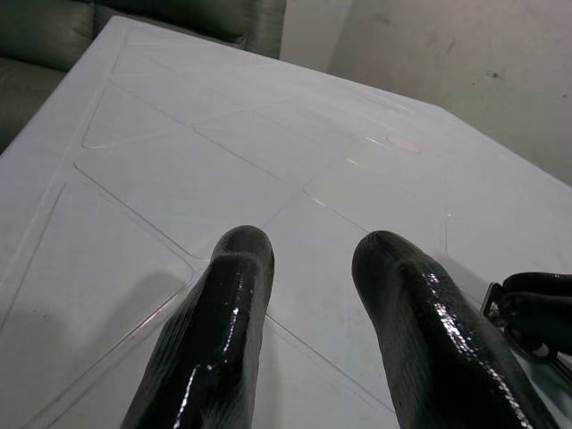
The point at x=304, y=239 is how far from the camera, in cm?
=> 21.5 centimeters.
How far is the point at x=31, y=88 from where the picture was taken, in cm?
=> 90.7 centimeters.
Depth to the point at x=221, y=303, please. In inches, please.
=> 2.5 inches.
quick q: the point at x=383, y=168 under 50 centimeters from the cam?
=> Yes.
